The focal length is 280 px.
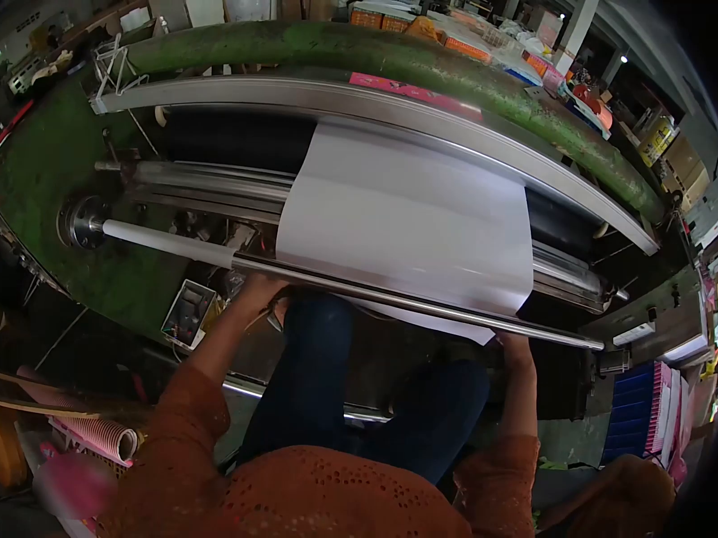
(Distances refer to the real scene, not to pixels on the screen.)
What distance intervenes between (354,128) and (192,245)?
1.204 feet

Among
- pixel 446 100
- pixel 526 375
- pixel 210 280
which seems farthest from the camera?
pixel 210 280

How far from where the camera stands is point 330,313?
0.517 meters

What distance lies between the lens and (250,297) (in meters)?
0.418

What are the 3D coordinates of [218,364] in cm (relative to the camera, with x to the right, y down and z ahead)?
(-20.2, 14.0, 34.5)

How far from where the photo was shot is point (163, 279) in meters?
0.732

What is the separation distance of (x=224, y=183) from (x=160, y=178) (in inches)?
6.00

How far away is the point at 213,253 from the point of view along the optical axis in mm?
350

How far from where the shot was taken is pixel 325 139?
482 millimetres

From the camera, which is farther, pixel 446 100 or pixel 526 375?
pixel 446 100

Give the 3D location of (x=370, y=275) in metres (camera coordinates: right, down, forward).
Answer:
(0.018, 0.010, 0.446)

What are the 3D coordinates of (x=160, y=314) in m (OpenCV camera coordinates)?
(-0.671, 0.157, 0.753)

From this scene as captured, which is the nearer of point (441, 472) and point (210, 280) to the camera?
point (441, 472)

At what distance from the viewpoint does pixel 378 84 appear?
2.530 feet

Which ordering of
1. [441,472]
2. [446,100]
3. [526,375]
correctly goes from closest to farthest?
[526,375], [441,472], [446,100]

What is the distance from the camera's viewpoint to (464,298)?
0.457 meters

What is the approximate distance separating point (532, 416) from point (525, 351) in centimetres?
11.9

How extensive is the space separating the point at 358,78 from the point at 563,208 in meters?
0.731

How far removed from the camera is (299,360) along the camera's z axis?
47.3cm

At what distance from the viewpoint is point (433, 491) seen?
229 mm

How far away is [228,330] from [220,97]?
0.373 m

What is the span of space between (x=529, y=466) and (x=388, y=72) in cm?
59.2
